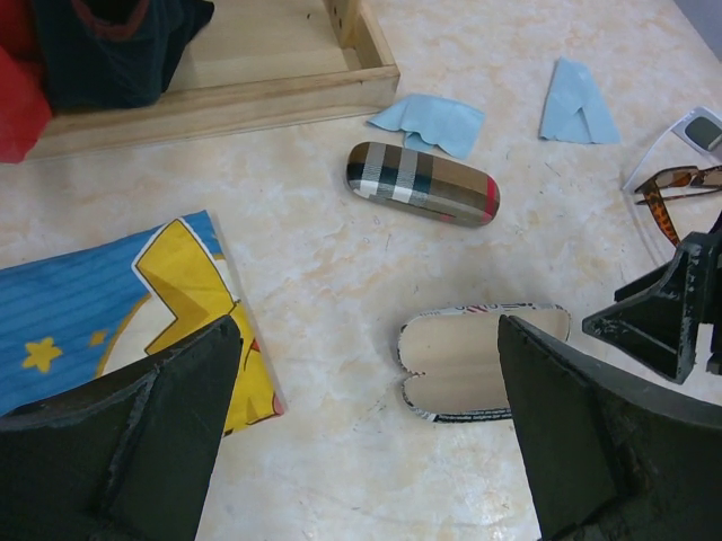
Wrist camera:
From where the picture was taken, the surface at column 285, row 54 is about 50 centimeters away.
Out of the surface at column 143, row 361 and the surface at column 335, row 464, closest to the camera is the surface at column 143, row 361.
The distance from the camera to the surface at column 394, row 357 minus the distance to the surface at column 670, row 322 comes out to 11 centimeters.
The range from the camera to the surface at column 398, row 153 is 44 centimeters.
